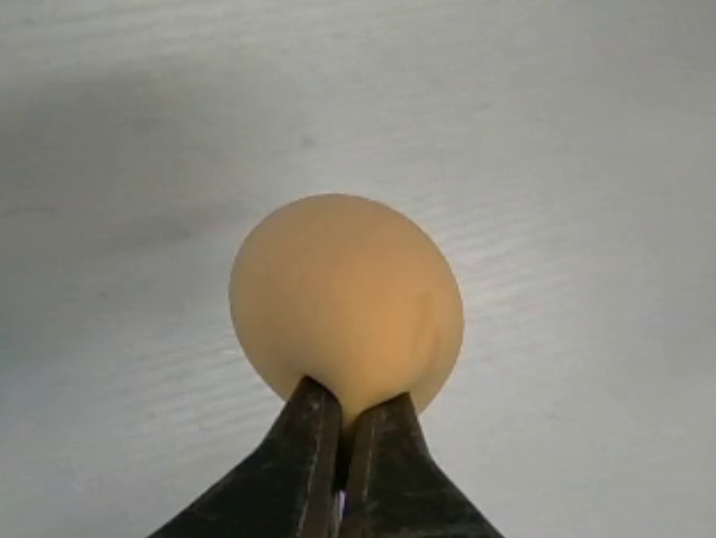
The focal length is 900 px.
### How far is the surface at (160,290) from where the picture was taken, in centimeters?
24.8 cm.

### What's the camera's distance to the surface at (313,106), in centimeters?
25.1 cm.

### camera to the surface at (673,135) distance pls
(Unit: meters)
0.284 m.

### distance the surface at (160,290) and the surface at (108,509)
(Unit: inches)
2.5 in.

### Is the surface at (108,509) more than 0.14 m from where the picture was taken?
Yes.

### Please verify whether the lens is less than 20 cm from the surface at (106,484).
No.

